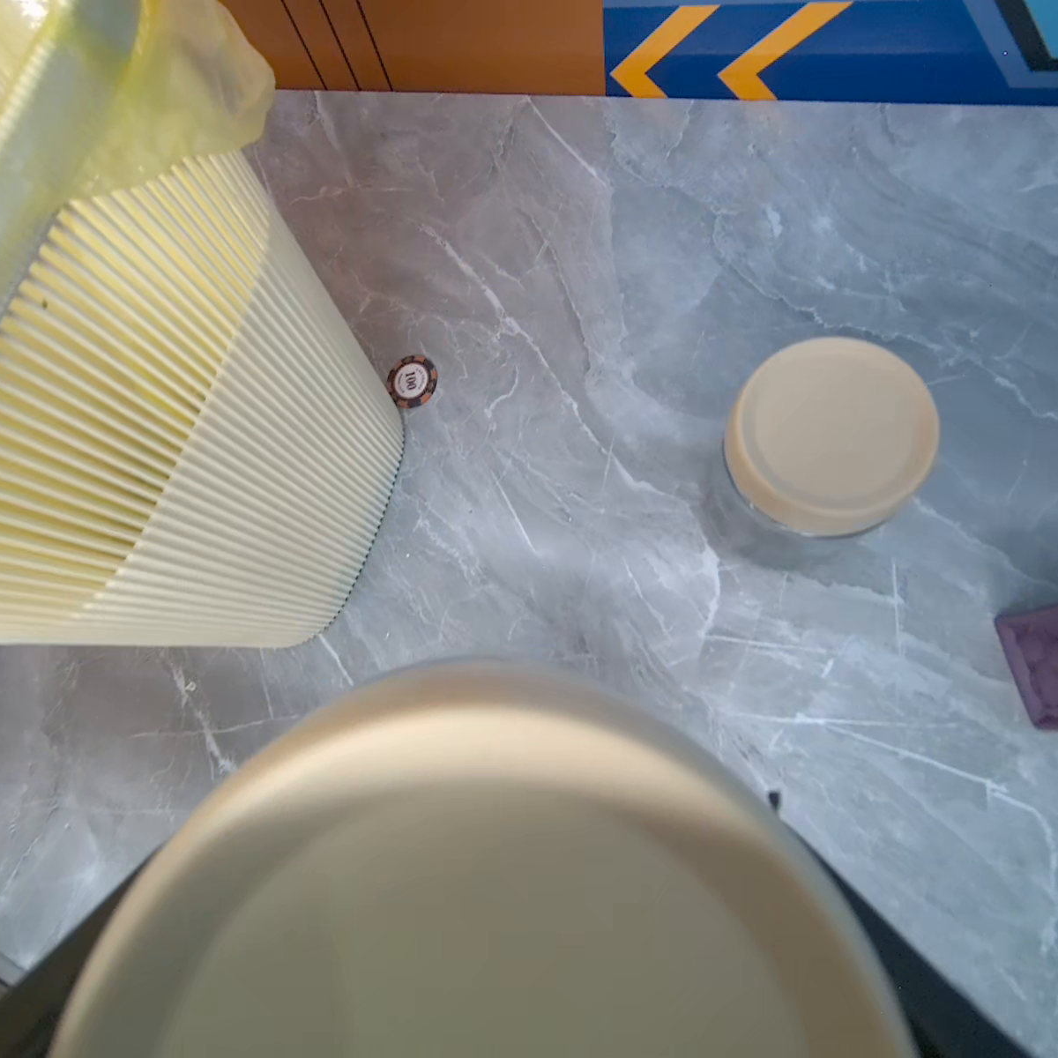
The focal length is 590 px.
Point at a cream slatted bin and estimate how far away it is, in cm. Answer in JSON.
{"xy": [91, 450], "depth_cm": 19.1}
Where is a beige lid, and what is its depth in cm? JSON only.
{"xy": [831, 435], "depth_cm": 26.1}
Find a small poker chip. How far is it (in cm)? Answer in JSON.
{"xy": [414, 376], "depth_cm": 45.1}
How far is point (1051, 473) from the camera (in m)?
0.336
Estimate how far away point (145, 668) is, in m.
0.446
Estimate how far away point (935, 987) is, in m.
0.063
